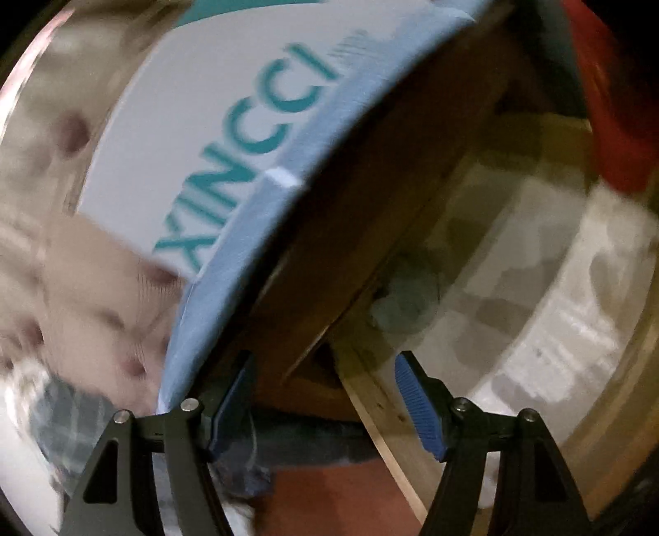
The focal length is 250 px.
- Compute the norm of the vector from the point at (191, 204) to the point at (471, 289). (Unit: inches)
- 10.1 in
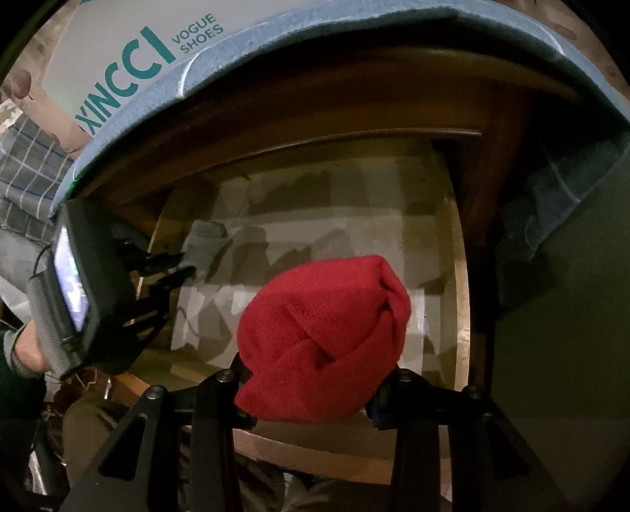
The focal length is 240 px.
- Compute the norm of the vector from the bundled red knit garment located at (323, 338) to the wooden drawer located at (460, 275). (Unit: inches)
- 5.3 in
